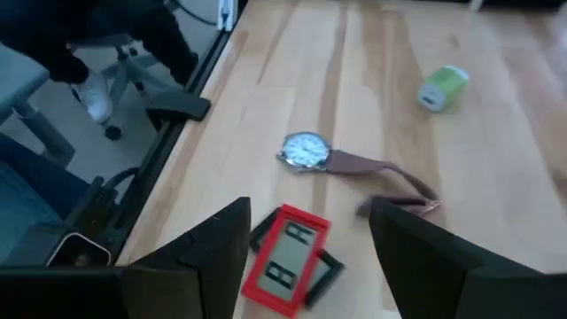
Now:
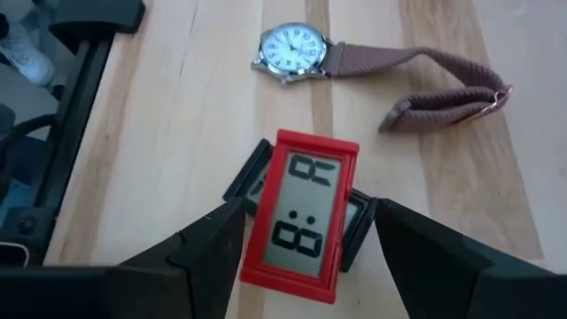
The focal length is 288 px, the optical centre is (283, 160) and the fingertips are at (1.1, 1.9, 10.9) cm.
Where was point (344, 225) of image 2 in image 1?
[313, 273]
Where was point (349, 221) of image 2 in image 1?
[320, 274]
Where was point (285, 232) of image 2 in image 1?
[274, 269]
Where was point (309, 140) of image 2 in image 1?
[299, 213]
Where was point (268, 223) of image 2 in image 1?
[265, 261]
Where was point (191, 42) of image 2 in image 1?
[238, 133]
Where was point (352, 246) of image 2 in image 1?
[317, 293]
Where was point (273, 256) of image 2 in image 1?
[264, 282]
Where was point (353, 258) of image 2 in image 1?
[316, 302]
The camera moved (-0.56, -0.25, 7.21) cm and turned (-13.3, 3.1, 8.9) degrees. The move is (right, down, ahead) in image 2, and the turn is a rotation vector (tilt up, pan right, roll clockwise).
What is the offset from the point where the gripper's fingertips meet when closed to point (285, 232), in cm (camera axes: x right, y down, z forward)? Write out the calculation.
Same point in image 1: (274, 269)
Lens distortion: small
With the camera's turn undone = (274, 269) rotated by (13.3, -3.1, -8.9) degrees = (270, 199)
Parallax in y = 199 − 232 = -33 px
Pixels from centre = 199 − 160 = 39 px
Depth = (focal length × move down − pixels from centre × move ahead) / parallax = (288 × (-0.25) − 39 × 7.21) / (-33) = (-72 − 281.19) / (-33) = -353.19 / (-33) = 10.7 cm
Right of the camera = (x − centre x) × depth / focal length = (285 − 283) × 10.7 / 288 = 0.1 cm
Down from the camera = (y − centre y) × depth / focal length = (232 − 160) × 10.7 / 288 = 2.7 cm
Offset = (right, down, depth) − fingertips = (0.1, 2.7, 10.7) − (1.1, 1.9, 10.9) = (-1.0, 0.8, -0.2) cm
Between the fingers? yes
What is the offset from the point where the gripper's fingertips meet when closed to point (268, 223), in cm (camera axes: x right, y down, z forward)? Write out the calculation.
Same point in image 1: (265, 261)
Lens distortion: small
With the camera's turn undone = (265, 261) rotated by (13.3, -3.1, -8.9) degrees = (261, 193)
Parallax in y = 193 − 223 = -30 px
Pixels from centre = 193 − 160 = 33 px
Depth = (focal length × move down − pixels from centre × move ahead) / parallax = (288 × (-0.25) − 33 × 7.21) / (-30) = (-72 − 237.93) / (-30) = -309.93 / (-30) = 10.3 cm
Right of the camera = (x − centre x) × depth / focal length = (268 − 283) × 10.3 / 288 = -0.5 cm
Down from the camera = (y − centre y) × depth / focal length = (223 − 160) × 10.3 / 288 = 2.3 cm
Offset = (right, down, depth) − fingertips = (-0.5, 2.3, 10.3) − (1.1, 1.9, 10.9) = (-1.6, 0.4, -0.6) cm
Between the fingers? yes
